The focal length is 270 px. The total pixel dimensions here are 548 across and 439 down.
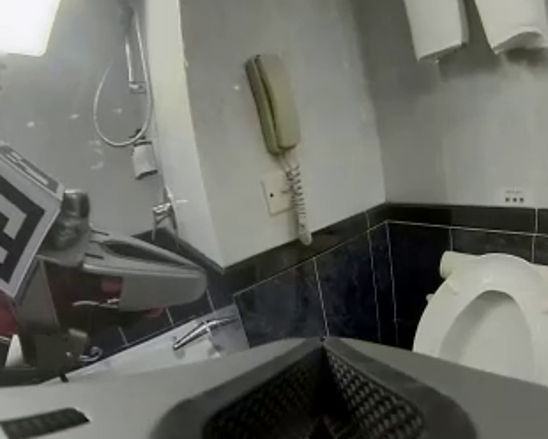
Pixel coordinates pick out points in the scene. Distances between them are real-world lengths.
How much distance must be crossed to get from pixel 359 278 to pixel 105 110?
3.394 ft

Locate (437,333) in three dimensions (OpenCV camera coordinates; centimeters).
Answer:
(34.7, 25.9, 49.6)

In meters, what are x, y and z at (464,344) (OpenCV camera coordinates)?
(0.406, 0.288, 0.473)

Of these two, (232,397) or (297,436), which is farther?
(297,436)

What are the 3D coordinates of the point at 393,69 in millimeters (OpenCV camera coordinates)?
(342, -443, 663)

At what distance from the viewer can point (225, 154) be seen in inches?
21.34

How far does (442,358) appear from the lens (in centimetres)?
48.7

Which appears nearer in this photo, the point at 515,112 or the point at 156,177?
the point at 515,112

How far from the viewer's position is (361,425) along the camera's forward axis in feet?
0.26

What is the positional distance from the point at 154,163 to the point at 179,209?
0.749 feet

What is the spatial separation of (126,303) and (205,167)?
375 millimetres

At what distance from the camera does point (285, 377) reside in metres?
0.09

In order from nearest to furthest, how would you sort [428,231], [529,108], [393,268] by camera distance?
[529,108] < [428,231] < [393,268]

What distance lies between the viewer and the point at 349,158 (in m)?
0.73

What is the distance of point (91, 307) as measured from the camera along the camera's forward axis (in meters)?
0.18

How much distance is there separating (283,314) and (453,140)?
0.63 m

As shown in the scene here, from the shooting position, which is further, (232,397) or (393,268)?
(393,268)

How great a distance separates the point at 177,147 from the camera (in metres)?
0.63

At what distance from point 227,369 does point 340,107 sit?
73.6 cm

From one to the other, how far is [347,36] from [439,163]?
0.48 meters

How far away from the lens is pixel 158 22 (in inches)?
23.24

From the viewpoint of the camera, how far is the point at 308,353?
96 mm

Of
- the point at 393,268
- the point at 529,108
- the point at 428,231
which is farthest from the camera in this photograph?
the point at 393,268
